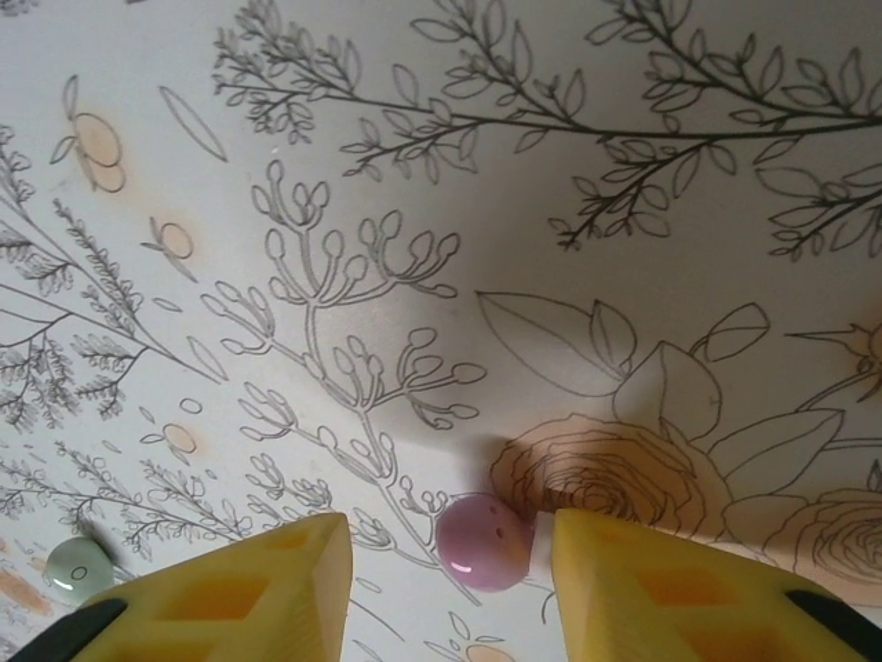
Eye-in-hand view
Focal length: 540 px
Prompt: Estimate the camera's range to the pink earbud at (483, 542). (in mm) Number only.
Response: 96

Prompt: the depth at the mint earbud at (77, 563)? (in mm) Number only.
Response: 167

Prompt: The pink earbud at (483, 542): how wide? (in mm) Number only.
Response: 18

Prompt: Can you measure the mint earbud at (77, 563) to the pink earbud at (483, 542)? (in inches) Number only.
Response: 5.7

